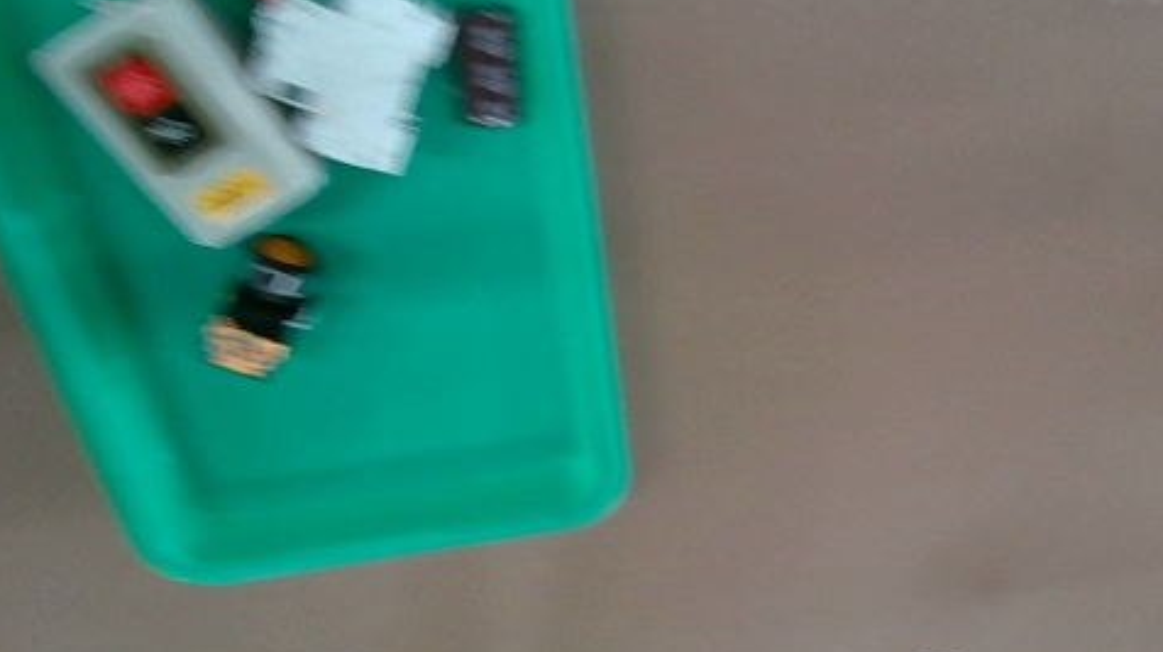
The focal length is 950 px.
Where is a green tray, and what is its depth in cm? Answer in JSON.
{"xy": [443, 416], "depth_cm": 52.8}
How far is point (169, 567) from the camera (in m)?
0.508
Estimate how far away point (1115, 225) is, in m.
0.551
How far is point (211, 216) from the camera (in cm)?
40.7
